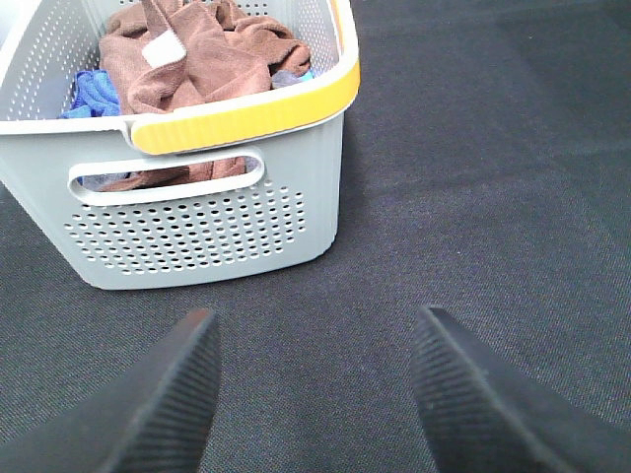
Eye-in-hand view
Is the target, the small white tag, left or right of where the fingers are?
Left.

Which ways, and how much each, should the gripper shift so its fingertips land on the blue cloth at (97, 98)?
Left: 204 millimeters, then up: 10 millimeters, then forward: 386 millimeters.

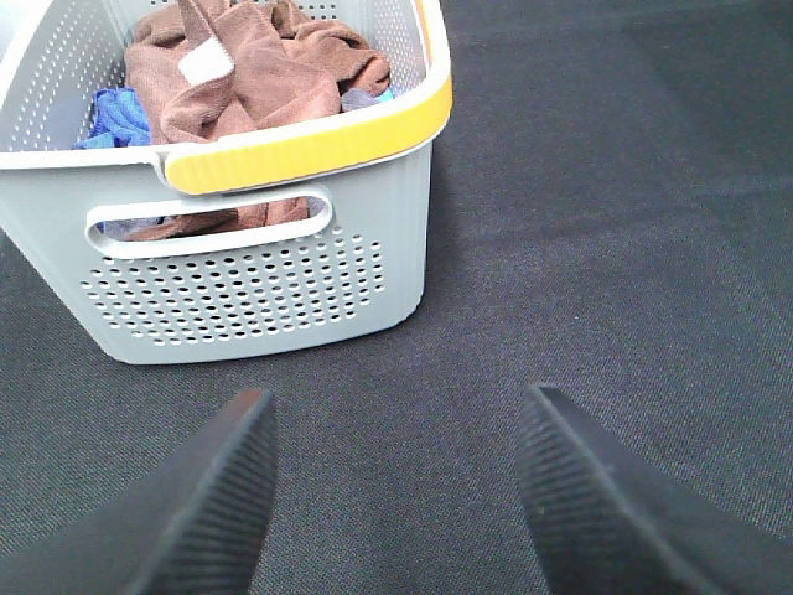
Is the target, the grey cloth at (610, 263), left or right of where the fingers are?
Right.

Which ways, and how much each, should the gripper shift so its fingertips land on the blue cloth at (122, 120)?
Left: 204 millimeters, then up: 11 millimeters, then forward: 387 millimeters.

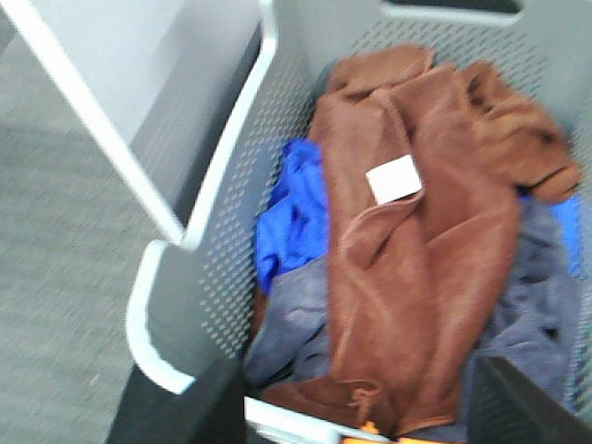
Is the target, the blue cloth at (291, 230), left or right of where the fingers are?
Left.

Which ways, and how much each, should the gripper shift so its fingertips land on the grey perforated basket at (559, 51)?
Right: 176 millimeters, then up: 59 millimeters, then forward: 398 millimeters.

